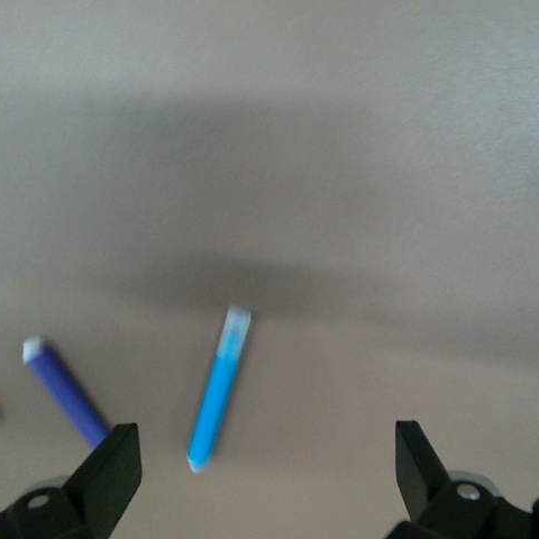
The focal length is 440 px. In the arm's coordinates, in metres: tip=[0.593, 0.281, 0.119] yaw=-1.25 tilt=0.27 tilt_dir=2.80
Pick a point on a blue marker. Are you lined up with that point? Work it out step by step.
Blue marker: at (222, 373)
Spot straight below the gripper: (307, 308)
Gap right in the image ≈ -0.055 m
Gap up in the image ≈ -0.045 m
Image right, in the arm's axes = (cos(yaw), sin(yaw)) = (cos(-1.25), sin(-1.25)) = (0.315, -0.949)
Image up, in the arm's axes = (-sin(yaw), cos(yaw)) = (0.949, 0.315)
Move = gap right * image right + gap up * image up = -0.055 * (0.315, -0.949) + (-0.045) * (0.949, 0.315) = (-0.060, 0.038) m
Target = tip + move = (0.593, 0.281) + (-0.060, 0.038) = (0.533, 0.319) m
Length of the move = sqrt((-0.060)^2 + 0.038^2) = 0.071 m
Lined up (within 0.02 m)? 0.071 >= 0.02, so no
